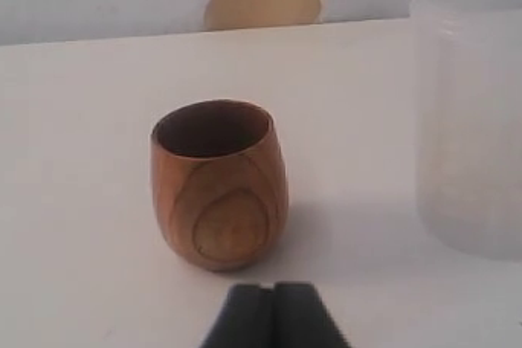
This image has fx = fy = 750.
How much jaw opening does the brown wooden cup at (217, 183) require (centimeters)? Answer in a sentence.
A gripper closing on the brown wooden cup at (217, 183) needs an opening of about 6.9 centimeters.
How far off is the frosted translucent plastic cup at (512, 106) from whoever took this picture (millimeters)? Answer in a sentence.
The frosted translucent plastic cup at (512, 106) sits 360 millimeters from the camera.
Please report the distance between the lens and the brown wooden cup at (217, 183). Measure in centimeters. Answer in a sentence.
From the viewpoint of this photo, the brown wooden cup at (217, 183) is 37.3 centimeters away.
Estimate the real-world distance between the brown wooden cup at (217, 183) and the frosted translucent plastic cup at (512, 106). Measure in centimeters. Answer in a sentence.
The Euclidean distance from the brown wooden cup at (217, 183) to the frosted translucent plastic cup at (512, 106) measures 14.7 centimeters.
